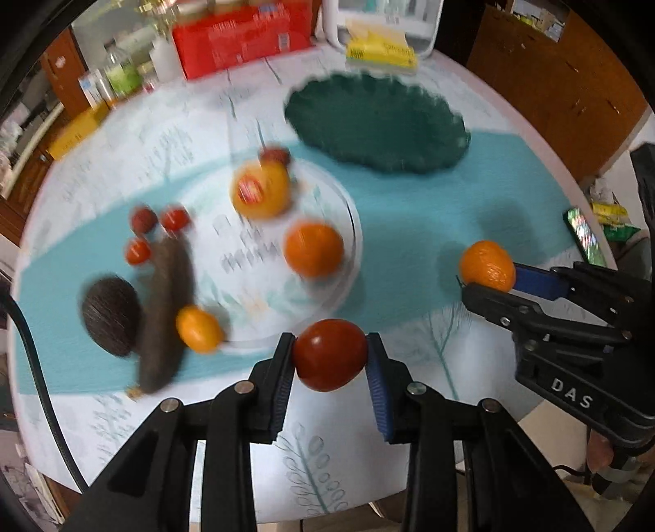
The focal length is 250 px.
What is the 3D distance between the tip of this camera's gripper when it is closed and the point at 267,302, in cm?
7.8

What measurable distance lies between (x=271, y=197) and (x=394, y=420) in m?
0.170

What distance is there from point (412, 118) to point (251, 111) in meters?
0.223

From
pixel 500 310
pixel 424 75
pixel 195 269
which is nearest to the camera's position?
pixel 500 310

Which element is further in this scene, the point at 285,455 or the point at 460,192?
the point at 460,192

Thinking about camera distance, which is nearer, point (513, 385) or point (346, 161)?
point (513, 385)

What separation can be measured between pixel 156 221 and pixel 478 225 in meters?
0.333

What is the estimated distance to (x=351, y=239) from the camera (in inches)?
8.39

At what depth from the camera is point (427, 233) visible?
0.714 ft

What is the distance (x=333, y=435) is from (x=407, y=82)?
0.525 metres

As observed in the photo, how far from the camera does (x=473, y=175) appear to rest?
9.88 inches

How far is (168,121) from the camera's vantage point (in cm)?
29.1

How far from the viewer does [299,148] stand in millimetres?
254

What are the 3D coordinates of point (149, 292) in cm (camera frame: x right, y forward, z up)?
(-13.8, 16.1, -1.2)

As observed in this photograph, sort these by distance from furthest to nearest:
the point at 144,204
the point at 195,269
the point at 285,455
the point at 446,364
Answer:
1. the point at 144,204
2. the point at 195,269
3. the point at 446,364
4. the point at 285,455

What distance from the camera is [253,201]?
0.595 feet

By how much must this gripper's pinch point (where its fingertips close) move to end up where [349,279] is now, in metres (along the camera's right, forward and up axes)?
(0.019, 0.069, 0.033)

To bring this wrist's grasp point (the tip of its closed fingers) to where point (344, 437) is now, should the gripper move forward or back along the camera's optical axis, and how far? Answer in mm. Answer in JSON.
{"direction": "forward", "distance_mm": 26}

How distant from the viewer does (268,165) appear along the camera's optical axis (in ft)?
0.589

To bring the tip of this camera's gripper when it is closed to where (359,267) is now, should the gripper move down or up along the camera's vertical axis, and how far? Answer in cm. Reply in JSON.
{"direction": "up", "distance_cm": 4.2}

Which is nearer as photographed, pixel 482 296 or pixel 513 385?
pixel 482 296

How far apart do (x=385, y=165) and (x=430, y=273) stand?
4.35 inches

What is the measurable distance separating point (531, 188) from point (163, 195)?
1.582 ft

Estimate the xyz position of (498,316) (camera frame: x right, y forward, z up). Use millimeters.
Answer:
(94, 114, -22)

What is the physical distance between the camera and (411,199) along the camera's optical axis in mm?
231

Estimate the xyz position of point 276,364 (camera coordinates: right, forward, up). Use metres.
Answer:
(-0.018, 0.088, -0.032)

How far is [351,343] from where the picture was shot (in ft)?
0.341
